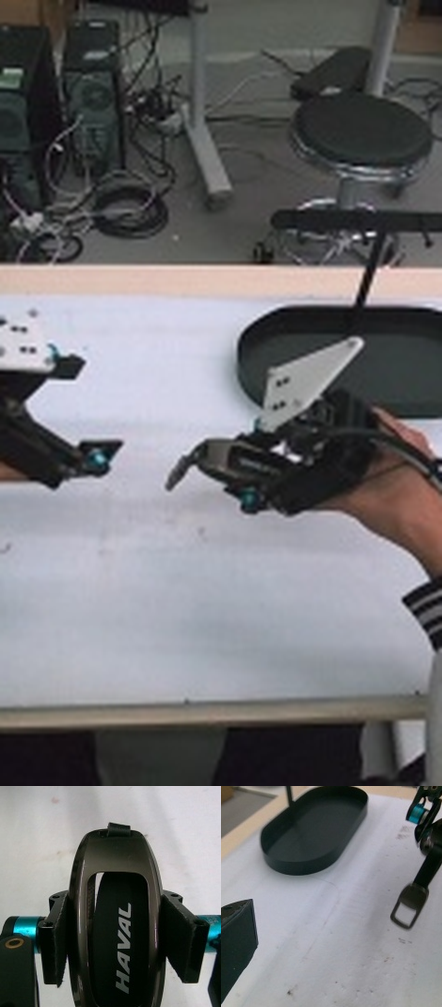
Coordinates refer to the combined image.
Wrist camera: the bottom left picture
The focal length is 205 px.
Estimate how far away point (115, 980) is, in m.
0.072
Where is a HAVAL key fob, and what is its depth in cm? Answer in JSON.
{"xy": [114, 926], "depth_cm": 7.4}
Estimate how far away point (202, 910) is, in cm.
23.8
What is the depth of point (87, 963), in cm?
7.1
